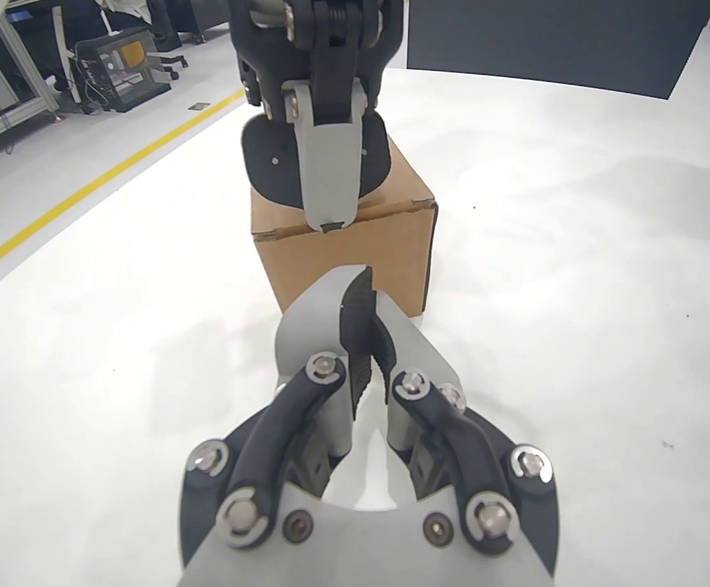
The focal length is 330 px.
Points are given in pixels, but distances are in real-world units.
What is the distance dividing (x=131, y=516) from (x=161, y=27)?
3932 millimetres

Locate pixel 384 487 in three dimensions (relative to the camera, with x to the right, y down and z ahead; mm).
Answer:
(14, 89, 147)

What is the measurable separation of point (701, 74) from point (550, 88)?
3.865 meters

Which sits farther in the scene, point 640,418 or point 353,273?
point 640,418

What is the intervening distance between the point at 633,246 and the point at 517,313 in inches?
4.76

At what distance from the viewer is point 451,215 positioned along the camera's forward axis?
0.897ft

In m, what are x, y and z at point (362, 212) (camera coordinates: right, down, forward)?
(0.003, -0.037, 0.152)

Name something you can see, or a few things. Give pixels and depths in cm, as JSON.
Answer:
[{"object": "carton", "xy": [395, 260], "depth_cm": 17.2}, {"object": "dark panel", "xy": [556, 6], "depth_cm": 75.1}]

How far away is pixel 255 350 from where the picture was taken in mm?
203

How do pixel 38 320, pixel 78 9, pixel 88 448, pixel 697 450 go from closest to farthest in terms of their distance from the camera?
pixel 697 450, pixel 88 448, pixel 38 320, pixel 78 9

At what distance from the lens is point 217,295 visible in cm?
23.5

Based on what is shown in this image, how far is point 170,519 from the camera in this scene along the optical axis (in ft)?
0.479

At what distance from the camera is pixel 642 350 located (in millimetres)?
177

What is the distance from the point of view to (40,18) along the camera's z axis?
1.982m

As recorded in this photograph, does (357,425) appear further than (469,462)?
Yes

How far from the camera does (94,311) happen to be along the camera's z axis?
23.3 cm

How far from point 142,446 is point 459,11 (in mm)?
1146

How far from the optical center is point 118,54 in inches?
85.36
